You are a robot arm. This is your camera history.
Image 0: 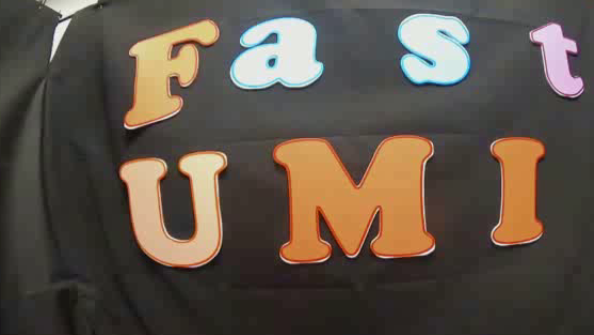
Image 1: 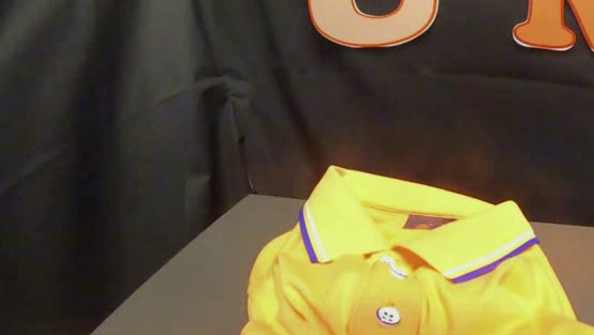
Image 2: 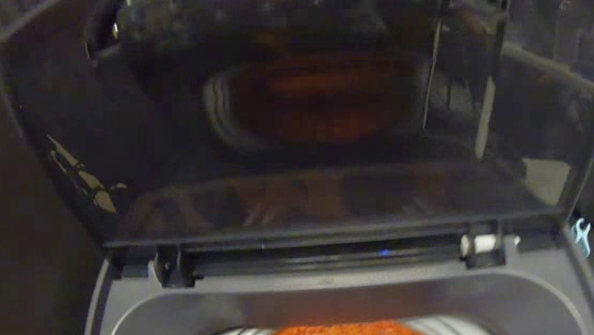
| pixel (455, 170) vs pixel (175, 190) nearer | pixel (455, 170) |
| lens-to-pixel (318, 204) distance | 10 inches |
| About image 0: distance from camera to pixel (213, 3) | 35 inches |
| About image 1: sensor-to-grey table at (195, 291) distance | 11 inches |
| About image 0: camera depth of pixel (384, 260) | 31 inches |
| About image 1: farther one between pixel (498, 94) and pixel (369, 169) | pixel (369, 169) |
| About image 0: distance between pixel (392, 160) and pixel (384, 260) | 11 inches |
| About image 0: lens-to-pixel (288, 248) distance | 31 inches |
